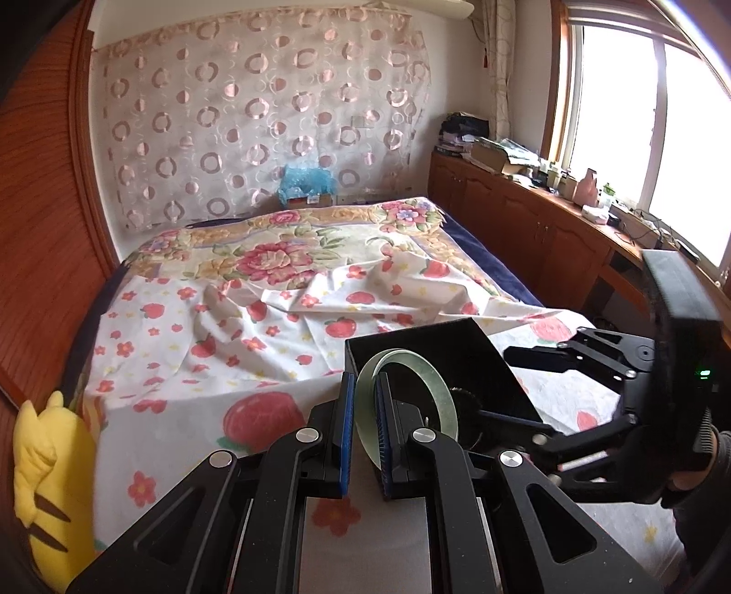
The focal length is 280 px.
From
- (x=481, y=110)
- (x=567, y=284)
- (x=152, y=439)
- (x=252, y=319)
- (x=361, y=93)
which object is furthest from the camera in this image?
(x=481, y=110)

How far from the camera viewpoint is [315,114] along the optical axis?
4.899ft

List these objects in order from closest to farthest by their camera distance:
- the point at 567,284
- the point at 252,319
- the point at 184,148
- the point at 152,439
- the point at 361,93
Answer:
1. the point at 152,439
2. the point at 252,319
3. the point at 567,284
4. the point at 184,148
5. the point at 361,93

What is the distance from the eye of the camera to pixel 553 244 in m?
1.167

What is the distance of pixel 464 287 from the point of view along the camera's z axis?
2.209 ft

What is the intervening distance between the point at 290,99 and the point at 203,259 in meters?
1.231

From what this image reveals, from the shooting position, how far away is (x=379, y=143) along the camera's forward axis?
1722 mm

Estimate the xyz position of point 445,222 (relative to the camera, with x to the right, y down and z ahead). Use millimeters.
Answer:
(373, -412, 1231)

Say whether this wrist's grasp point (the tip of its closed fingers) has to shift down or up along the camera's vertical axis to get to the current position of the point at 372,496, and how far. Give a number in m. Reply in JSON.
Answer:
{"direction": "down", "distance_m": 0.108}

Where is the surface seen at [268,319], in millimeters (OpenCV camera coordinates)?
(-251, 23, 701)

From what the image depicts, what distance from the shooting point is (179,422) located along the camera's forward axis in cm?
21.0

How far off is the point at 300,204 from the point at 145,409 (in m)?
1.617

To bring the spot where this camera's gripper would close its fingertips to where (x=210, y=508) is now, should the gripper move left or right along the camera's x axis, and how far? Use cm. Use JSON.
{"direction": "left", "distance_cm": 3.5}

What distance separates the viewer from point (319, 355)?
621 mm

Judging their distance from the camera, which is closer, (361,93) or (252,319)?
(252,319)

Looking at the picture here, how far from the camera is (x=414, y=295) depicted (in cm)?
75.9

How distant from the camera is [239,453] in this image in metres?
0.199

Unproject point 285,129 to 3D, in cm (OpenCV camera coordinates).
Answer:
(-51.6, -117.9, 149.8)

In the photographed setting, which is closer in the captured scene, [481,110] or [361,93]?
[361,93]

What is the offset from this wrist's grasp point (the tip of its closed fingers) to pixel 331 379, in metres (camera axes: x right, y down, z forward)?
(-0.032, 0.031, 0.136)

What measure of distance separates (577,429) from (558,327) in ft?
0.553

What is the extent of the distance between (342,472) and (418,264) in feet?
2.493

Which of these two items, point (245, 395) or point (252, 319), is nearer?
point (245, 395)

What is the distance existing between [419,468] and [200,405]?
242 millimetres

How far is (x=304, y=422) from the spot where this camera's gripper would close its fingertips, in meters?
0.129

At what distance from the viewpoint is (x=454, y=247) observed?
3.530ft

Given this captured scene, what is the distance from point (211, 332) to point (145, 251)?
0.631m
